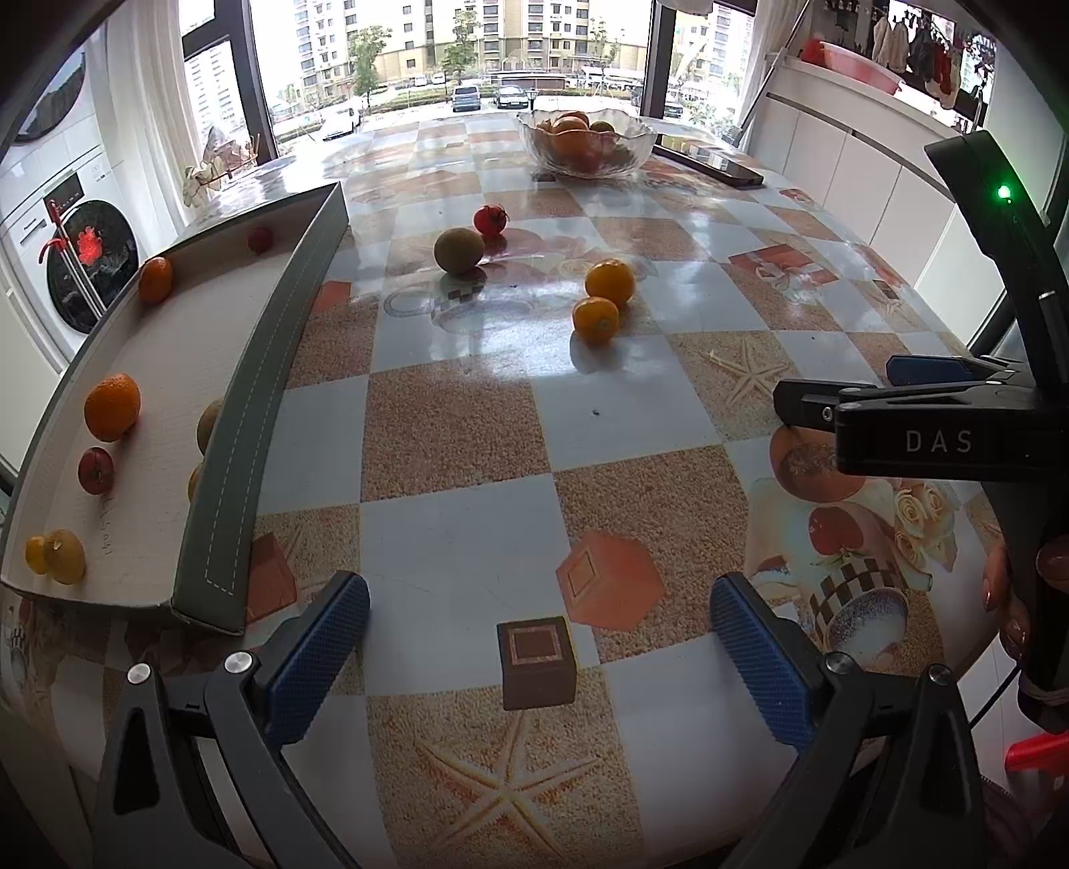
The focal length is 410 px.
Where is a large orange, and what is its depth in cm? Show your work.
Pixel: (595, 318)
Edge pixels: (573, 321), (619, 321)
Apparent span = 619 - 573 = 46 px
Real span ~ 1.9 cm
Depth = focal length * real span / apparent span = 410 * 1.9 / 46 = 16.9 cm
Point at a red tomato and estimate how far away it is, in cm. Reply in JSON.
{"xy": [833, 529], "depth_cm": 12.2}
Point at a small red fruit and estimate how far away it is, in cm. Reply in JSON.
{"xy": [492, 218], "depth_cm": 21.2}
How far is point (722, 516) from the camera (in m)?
0.127
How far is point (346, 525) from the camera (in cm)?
12.4
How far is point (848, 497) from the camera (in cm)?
12.9
